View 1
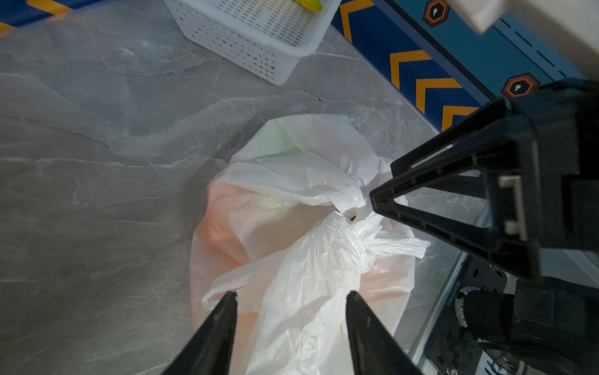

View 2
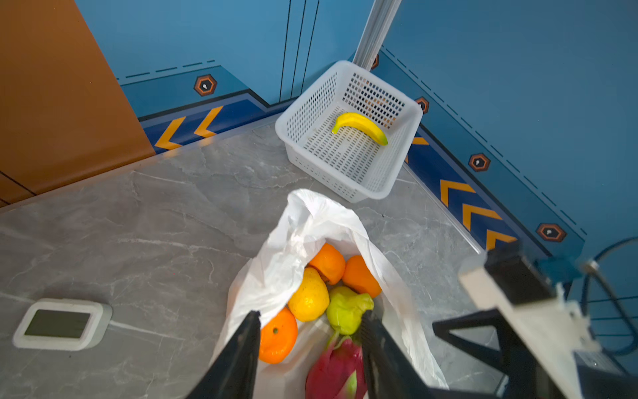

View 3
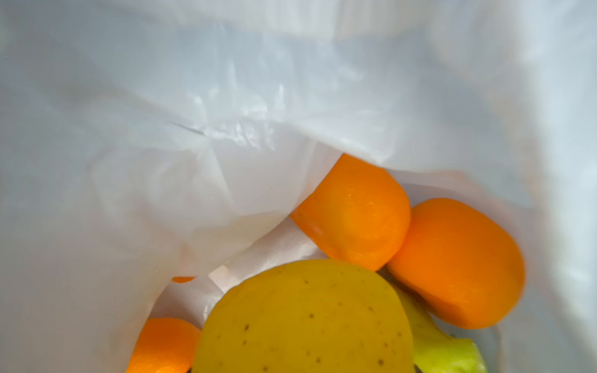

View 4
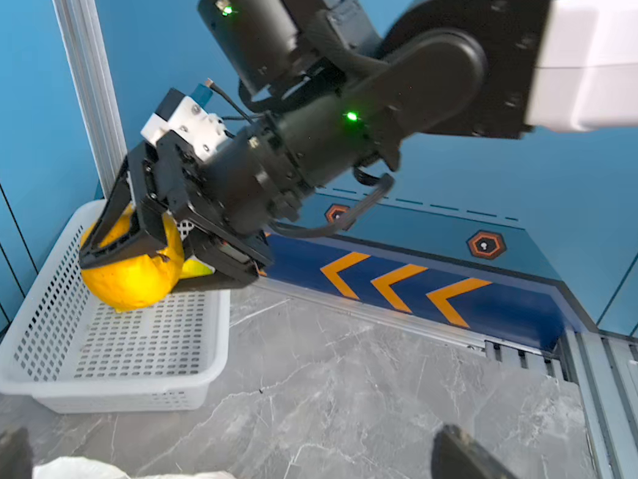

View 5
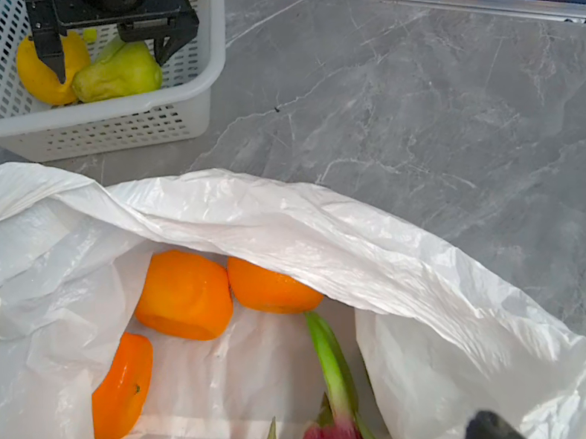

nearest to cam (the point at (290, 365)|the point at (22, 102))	the point at (290, 365)
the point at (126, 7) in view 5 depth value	36.7cm
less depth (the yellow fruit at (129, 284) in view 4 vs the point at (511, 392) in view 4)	the yellow fruit at (129, 284) in view 4
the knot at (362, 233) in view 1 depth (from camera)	19.5cm
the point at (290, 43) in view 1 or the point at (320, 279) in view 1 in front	the point at (320, 279) in view 1
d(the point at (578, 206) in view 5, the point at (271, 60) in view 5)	29.9cm
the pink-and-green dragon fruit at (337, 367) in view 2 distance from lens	31.2cm
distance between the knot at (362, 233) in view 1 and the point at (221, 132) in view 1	25.5cm
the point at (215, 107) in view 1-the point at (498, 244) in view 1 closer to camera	the point at (498, 244) in view 1
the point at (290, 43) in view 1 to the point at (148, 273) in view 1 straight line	43.3cm
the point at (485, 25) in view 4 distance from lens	17.4cm
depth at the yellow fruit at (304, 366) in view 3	6.8cm
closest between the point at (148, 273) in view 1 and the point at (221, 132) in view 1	the point at (148, 273) in view 1
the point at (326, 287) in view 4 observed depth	73.6cm
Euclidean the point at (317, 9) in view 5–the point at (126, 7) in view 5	24.6cm
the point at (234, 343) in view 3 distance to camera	7.6cm
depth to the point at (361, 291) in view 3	8.3cm
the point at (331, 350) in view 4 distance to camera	59.1cm
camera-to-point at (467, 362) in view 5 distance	27.2cm
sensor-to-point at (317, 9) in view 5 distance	54.5cm
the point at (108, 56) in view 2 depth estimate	33.0cm
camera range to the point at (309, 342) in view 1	12.7cm
